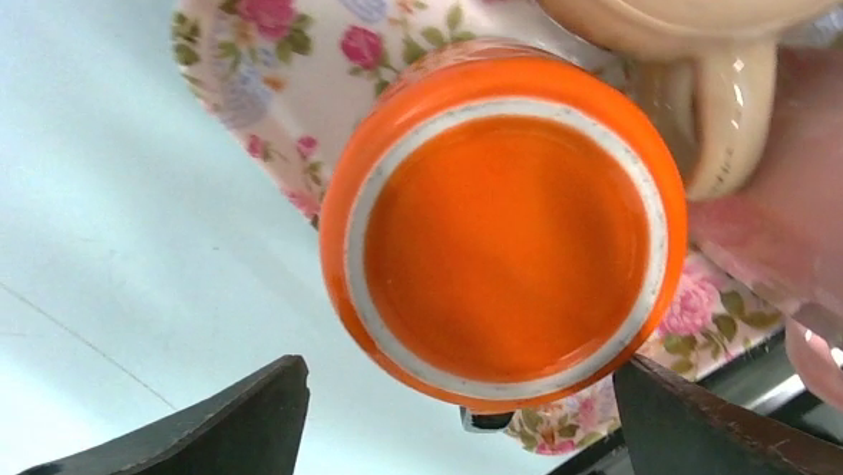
please estimate depth for the floral tray seen at (273, 58)
In metres, please. Round it.

0.18 metres

At which pixel can you see the inverted orange cup, and how far away, in metres?

(502, 230), 0.11 metres

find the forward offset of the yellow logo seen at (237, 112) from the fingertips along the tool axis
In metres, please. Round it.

no yellow logo visible

